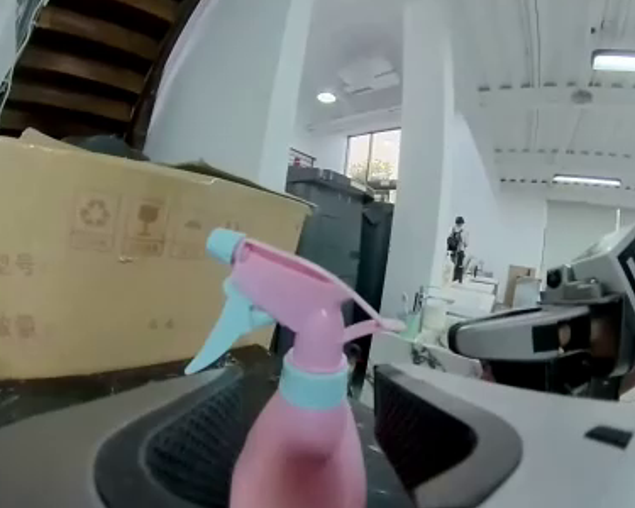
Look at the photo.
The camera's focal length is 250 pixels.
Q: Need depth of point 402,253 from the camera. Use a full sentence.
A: Seen from the camera, point 402,253 lies at a depth of 1.30 m.
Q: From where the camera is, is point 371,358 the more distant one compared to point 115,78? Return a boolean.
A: False
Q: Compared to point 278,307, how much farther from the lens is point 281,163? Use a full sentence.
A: Point 281,163 is more remote from the camera than point 278,307 by 0.60 m.
